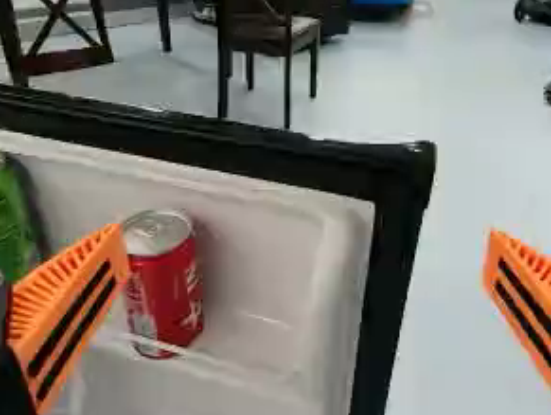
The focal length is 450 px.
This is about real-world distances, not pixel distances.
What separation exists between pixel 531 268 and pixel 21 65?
7.297ft

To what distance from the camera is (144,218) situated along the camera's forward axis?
354 mm

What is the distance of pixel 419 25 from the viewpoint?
4.09 meters

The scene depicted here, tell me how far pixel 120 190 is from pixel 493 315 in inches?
45.77

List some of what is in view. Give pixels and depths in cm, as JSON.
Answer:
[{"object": "open fridge door", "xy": [163, 146], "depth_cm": 33.7}]

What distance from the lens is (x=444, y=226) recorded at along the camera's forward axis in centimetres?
154.7

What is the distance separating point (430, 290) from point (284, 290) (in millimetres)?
1060

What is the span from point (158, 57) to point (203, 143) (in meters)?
3.02

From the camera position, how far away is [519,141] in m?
2.09

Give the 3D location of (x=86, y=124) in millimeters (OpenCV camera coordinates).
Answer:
(-144, -65, 352)

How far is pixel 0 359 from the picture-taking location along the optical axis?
12.2 cm

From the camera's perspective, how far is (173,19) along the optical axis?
4.07 meters

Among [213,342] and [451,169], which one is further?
[451,169]

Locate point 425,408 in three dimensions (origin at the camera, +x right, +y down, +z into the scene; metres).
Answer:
(0.327, 0.428, 1.031)

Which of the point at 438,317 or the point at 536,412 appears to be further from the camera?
the point at 438,317

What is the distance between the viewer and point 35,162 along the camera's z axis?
394 millimetres

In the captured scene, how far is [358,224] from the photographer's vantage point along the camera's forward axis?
0.31 m

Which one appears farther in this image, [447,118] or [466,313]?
[447,118]
